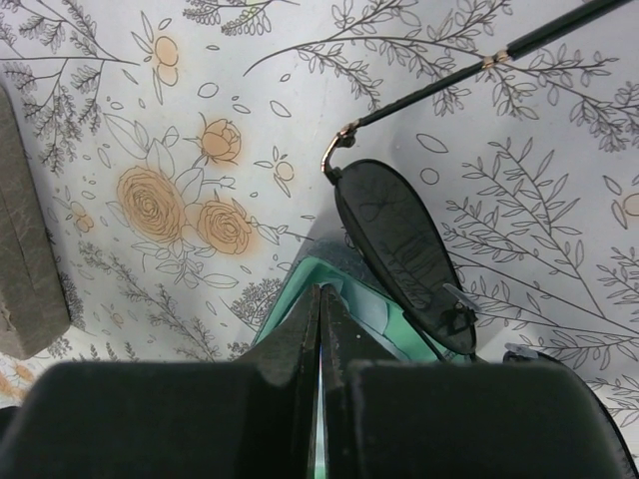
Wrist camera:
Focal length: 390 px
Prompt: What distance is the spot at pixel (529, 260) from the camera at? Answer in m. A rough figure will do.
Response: 0.14 meters

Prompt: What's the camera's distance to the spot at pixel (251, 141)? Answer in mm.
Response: 153 millimeters

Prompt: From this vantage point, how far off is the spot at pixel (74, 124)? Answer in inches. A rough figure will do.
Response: 7 inches

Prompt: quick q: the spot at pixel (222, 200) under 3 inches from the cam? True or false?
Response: False

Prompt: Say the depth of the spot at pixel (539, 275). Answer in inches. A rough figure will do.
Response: 5 inches

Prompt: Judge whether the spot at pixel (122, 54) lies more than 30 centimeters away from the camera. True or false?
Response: False

